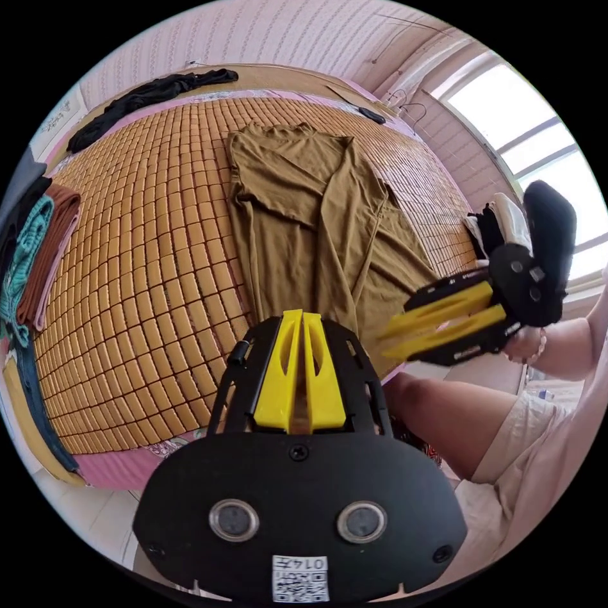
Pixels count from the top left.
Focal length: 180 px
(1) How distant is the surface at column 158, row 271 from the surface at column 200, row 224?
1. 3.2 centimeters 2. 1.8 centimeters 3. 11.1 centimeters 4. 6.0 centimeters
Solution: 3. 11.1 centimeters
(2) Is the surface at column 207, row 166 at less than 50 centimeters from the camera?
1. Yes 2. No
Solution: 1. Yes
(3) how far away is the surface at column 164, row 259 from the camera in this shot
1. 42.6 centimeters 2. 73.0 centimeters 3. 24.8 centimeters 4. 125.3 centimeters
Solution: 3. 24.8 centimeters
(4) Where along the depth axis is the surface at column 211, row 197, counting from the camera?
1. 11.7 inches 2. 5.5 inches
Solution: 1. 11.7 inches
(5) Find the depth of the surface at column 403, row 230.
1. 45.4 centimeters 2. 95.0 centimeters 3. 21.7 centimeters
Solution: 1. 45.4 centimeters
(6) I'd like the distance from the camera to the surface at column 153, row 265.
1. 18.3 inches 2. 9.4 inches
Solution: 2. 9.4 inches
